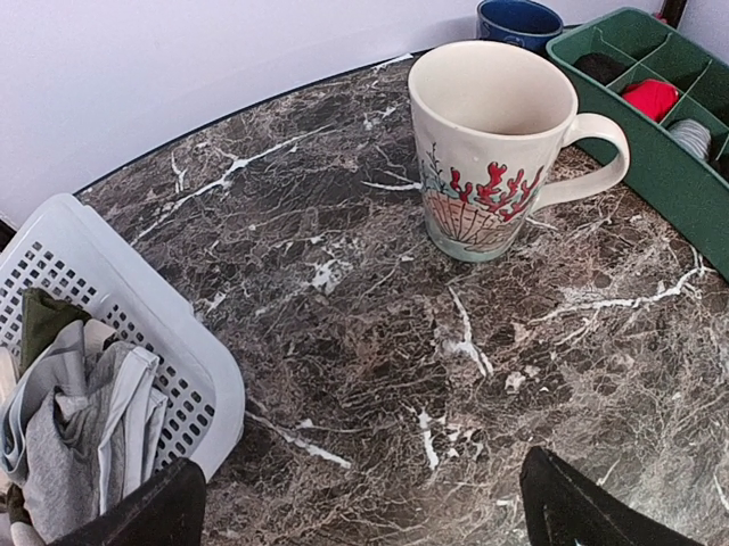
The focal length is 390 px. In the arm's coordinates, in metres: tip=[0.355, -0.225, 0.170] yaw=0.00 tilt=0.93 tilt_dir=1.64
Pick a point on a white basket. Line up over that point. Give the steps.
White basket: pixel (66, 253)
Spot straight below the gripper: (388, 475)
Offset right in the image ≈ -0.259 m
Offset up in the image ≈ 0.152 m
Image right, in the arm's axes = (cos(yaw), sin(yaw)) = (cos(0.00), sin(0.00)) = (1.000, 0.000)
Image up, in the arm's axes = (-sin(yaw), cos(yaw)) = (0.000, 1.000)
Move = offset right * image right + offset up * image up = -0.259 * (1.000, 0.000) + 0.152 * (0.000, 1.000) = (-0.259, 0.152) m
Target = tip + move = (0.355, -0.225) + (-0.259, 0.152) = (0.096, -0.073) m
Distance to move = sqrt((-0.259)^2 + 0.152^2) = 0.300 m
Already lined up (within 0.02 m)? 0.300 >= 0.02, so no
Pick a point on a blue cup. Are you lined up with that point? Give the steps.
Blue cup: pixel (522, 23)
Spot straight below the gripper: (388, 475)
Offset right in the image ≈ 0.177 m
Offset up in the image ≈ 0.403 m
Image right, in the arm's axes = (cos(yaw), sin(yaw)) = (cos(0.00), sin(0.00)) = (1.000, 0.000)
Image up, in the arm's axes = (-sin(yaw), cos(yaw)) = (0.000, 1.000)
Move = offset right * image right + offset up * image up = 0.177 * (1.000, 0.000) + 0.403 * (0.000, 1.000) = (0.177, 0.403) m
Target = tip + move = (0.355, -0.225) + (0.177, 0.403) = (0.532, 0.178) m
Distance to move = sqrt(0.177^2 + 0.403^2) = 0.440 m
Lined up (within 0.02 m)? 0.440 >= 0.02, so no
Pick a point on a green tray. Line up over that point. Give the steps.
Green tray: pixel (679, 184)
Spot straight below the gripper: (388, 475)
Offset right in the image ≈ 0.258 m
Offset up in the image ≈ 0.180 m
Image right, in the arm's axes = (cos(yaw), sin(yaw)) = (cos(0.00), sin(0.00)) = (1.000, 0.000)
Image up, in the arm's axes = (-sin(yaw), cos(yaw)) = (0.000, 1.000)
Move = offset right * image right + offset up * image up = 0.258 * (1.000, 0.000) + 0.180 * (0.000, 1.000) = (0.258, 0.180) m
Target = tip + move = (0.355, -0.225) + (0.258, 0.180) = (0.613, -0.045) m
Distance to move = sqrt(0.258^2 + 0.180^2) = 0.315 m
Already lined up (within 0.02 m)? 0.315 >= 0.02, so no
